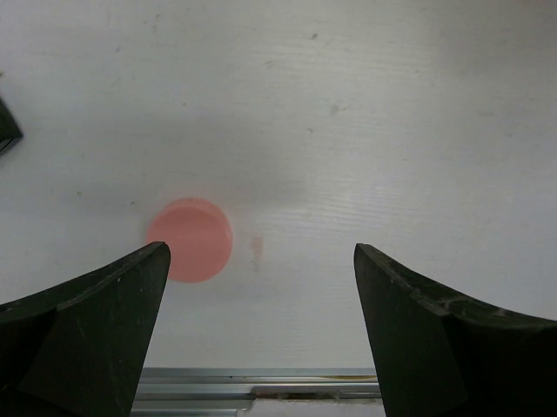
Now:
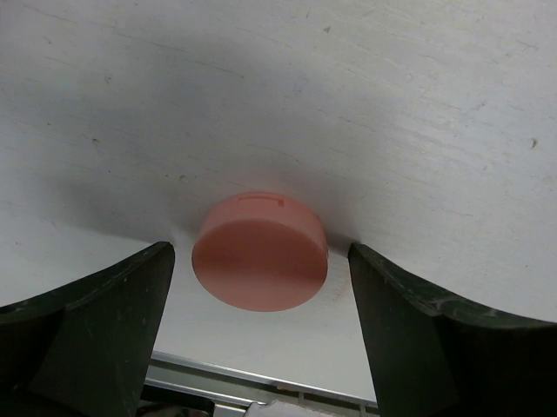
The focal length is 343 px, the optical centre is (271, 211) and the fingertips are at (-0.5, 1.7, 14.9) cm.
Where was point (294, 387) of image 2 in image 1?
[272, 388]
